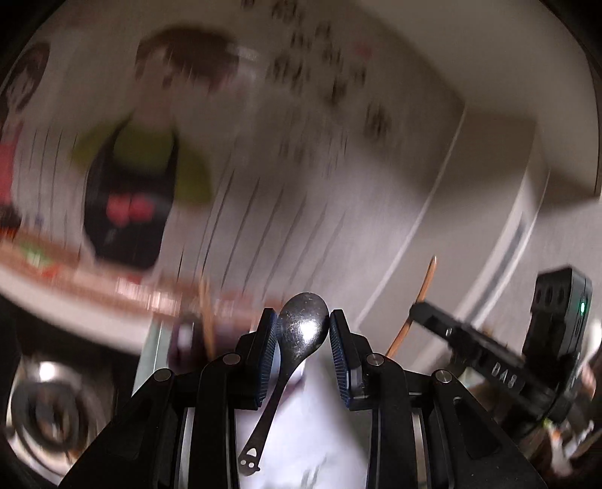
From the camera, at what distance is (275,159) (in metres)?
0.321

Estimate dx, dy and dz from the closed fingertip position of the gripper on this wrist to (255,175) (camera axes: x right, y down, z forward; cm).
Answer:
(-6.8, -15.3, 19.4)

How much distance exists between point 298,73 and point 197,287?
0.387 m

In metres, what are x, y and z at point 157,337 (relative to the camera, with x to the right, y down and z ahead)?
(-0.258, 0.148, 0.339)

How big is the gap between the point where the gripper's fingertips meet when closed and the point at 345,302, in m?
0.407

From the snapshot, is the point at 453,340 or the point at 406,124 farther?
the point at 406,124

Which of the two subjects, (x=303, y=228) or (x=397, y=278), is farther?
(x=397, y=278)

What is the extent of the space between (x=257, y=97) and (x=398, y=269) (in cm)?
44.7

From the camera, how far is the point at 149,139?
0.244 meters

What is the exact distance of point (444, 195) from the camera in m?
0.418

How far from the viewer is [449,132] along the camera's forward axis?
38.6cm

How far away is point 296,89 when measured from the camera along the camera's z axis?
0.275 m

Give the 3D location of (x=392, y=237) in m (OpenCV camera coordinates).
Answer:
(0.196, -0.038, 0.470)

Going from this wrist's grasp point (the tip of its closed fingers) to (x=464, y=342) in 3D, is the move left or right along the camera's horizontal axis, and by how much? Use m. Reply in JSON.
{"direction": "right", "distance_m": 0.124}

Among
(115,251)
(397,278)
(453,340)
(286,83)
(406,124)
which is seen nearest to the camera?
(453,340)

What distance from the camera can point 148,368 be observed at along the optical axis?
275 millimetres

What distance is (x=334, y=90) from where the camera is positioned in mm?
290

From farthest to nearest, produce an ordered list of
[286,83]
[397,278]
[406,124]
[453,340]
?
[397,278], [406,124], [286,83], [453,340]

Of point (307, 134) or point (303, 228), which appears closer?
point (307, 134)

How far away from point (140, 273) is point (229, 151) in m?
0.255

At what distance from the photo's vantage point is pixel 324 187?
14.50 inches

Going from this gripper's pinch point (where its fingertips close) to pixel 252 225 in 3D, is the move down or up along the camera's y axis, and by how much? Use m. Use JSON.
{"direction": "up", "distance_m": 0.082}

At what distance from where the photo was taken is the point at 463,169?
0.377 m

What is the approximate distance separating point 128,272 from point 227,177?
243mm

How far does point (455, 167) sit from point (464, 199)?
8.4 cm

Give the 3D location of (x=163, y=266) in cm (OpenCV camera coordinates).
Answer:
(-23.3, 1.9, 34.2)

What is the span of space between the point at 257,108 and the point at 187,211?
7.21 inches
